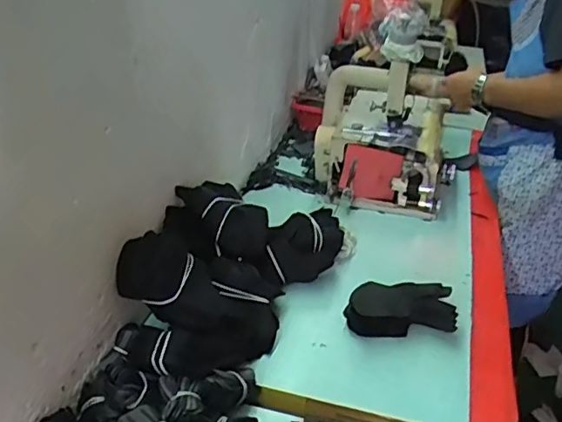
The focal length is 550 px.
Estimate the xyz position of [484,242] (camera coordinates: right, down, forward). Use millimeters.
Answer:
(417, 65, 1135)

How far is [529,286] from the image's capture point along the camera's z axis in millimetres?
1165

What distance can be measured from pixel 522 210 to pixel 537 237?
6.3cm

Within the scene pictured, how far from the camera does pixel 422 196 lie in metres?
1.142

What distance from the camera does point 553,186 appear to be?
1.105 m

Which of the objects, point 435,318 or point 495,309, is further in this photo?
point 495,309

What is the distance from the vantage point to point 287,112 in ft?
4.794

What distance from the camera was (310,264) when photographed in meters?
0.924

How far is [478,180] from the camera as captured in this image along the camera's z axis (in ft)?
4.083

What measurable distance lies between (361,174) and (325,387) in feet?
1.728

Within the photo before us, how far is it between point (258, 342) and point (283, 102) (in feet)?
2.498

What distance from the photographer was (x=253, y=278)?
82.9 cm

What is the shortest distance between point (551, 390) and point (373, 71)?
118.8 cm

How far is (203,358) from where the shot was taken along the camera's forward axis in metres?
0.730

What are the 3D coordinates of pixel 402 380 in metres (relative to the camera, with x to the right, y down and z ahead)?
(0.168, 0.233, 0.760)

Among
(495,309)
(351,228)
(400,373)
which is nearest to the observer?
(400,373)

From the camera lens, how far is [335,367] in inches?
31.00

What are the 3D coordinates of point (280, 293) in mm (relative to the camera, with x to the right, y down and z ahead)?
(-1, 132, 887)

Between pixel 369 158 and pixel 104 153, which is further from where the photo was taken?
pixel 369 158

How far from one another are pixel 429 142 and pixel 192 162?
0.519 m

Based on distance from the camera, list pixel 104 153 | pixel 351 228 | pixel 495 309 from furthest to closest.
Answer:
pixel 351 228 > pixel 495 309 > pixel 104 153

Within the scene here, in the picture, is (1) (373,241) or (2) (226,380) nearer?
(2) (226,380)

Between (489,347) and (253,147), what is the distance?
71.0cm
